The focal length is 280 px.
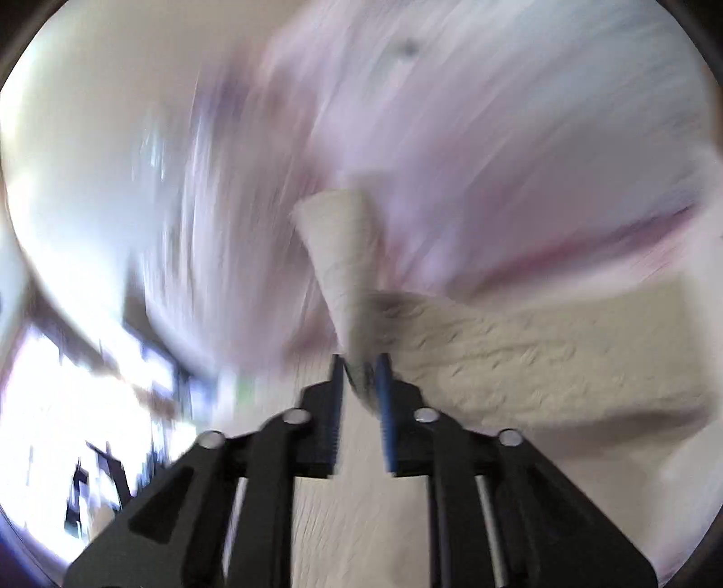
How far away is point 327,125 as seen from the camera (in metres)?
0.195

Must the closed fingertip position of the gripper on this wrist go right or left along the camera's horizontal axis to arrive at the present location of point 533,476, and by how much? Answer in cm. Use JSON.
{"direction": "right", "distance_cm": 4.5}

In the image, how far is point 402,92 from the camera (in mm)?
155

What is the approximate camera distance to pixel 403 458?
2.56 inches

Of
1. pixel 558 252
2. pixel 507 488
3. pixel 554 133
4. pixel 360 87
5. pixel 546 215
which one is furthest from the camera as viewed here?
pixel 558 252

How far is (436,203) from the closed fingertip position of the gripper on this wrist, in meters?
0.151

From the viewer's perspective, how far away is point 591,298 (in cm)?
18.4

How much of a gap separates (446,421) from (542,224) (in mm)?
215

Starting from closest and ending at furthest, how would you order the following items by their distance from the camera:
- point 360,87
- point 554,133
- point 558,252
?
point 554,133
point 360,87
point 558,252

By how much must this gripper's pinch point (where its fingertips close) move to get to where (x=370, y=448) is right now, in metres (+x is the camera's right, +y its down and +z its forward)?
(0.009, 0.109, 0.114)

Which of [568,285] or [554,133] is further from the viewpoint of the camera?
[568,285]

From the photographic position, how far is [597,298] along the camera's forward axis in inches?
7.08

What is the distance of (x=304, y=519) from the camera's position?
0.755 feet

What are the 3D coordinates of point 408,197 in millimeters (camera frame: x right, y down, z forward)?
(40, -82, 213)

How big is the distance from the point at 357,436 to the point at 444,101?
0.996ft

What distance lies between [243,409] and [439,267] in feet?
1.231

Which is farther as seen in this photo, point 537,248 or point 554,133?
point 537,248

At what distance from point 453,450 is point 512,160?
0.639ft

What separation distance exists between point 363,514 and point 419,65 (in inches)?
14.58

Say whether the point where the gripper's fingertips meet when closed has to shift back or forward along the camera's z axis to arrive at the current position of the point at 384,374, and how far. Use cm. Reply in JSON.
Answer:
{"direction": "back", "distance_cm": 2.8}

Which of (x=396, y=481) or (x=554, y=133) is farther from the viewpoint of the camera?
(x=396, y=481)

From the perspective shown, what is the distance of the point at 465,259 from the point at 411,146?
0.119 metres

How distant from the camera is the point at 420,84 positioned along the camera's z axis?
146mm

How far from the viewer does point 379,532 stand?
181 mm

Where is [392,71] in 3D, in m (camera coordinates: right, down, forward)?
(0.023, -0.161, 0.147)

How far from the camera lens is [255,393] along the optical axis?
0.409 meters

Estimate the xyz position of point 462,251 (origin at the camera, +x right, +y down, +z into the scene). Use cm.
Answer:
(9.5, -4.4, 24.2)
